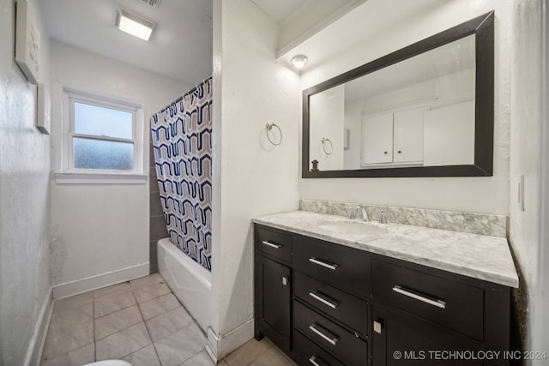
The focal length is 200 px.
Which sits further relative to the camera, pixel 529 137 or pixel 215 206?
pixel 215 206

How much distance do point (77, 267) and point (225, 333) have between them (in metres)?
1.82

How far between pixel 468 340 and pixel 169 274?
2365mm

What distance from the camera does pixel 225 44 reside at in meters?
1.31

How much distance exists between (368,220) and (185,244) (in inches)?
69.7

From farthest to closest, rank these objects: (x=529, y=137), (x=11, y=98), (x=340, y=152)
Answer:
1. (x=340, y=152)
2. (x=11, y=98)
3. (x=529, y=137)

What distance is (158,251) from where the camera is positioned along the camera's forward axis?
2502mm

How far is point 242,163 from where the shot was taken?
55.7 inches

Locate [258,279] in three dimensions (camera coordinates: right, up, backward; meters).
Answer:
(-0.11, -0.69, -1.45)

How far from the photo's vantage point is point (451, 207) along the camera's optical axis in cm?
112

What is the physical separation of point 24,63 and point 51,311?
2.03 m

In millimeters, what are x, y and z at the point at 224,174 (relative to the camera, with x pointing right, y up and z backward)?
(-328, 56, -1324)

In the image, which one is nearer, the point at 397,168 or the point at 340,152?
the point at 397,168

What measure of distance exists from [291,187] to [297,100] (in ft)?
2.58

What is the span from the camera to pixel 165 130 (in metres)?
2.14

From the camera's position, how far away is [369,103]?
1457mm

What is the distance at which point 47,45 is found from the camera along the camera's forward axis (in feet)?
5.71

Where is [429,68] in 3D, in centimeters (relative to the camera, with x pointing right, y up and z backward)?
(92, 68, -120)

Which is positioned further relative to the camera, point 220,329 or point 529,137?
point 220,329

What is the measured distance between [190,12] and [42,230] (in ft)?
6.60

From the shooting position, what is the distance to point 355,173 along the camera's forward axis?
1500 mm

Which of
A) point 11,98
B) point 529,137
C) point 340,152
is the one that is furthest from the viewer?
point 340,152

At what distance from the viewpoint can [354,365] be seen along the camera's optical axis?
0.93 meters
